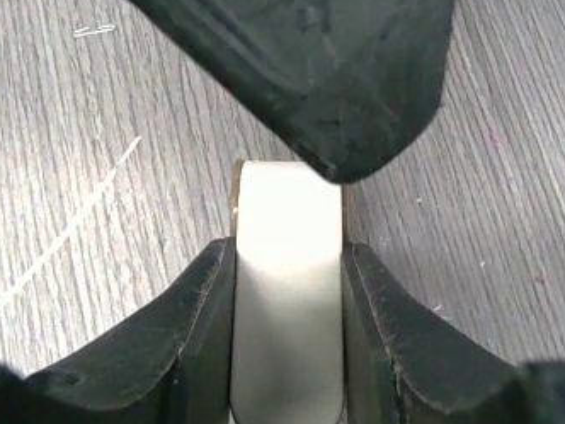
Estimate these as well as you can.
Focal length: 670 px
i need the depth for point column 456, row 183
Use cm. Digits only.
18.2
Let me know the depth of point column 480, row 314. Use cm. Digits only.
17.4
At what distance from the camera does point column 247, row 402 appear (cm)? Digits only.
12.3
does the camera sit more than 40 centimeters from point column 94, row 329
No
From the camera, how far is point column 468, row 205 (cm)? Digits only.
18.1
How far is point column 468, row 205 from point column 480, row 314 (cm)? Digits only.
2.9
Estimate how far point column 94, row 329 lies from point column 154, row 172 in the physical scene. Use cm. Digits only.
4.4
